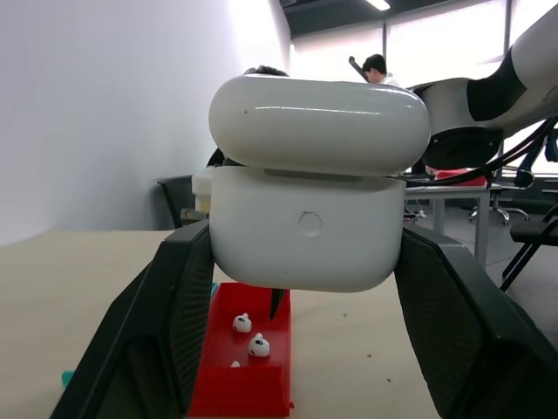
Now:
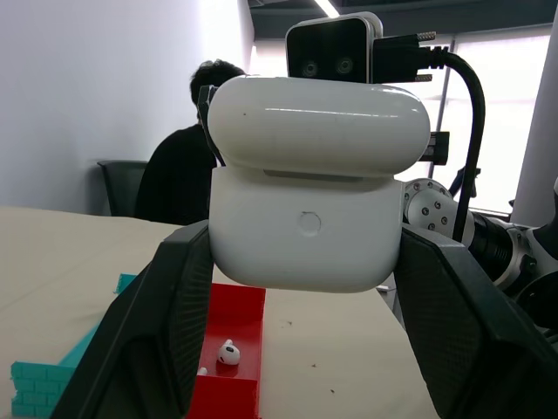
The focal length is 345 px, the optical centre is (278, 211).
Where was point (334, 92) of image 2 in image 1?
moved
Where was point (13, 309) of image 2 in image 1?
[92, 321]
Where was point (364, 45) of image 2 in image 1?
moved
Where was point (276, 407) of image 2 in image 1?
[329, 398]
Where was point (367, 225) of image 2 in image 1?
moved
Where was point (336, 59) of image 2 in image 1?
moved
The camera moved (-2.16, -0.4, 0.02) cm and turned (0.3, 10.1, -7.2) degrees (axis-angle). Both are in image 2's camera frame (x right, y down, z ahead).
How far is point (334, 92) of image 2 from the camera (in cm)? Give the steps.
Same point in image 1: it moved, so can't triangulate
Depth ≈ 7.7 cm
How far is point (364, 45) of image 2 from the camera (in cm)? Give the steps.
Same point in image 1: it moved, so can't triangulate
Depth ≈ 16.0 cm
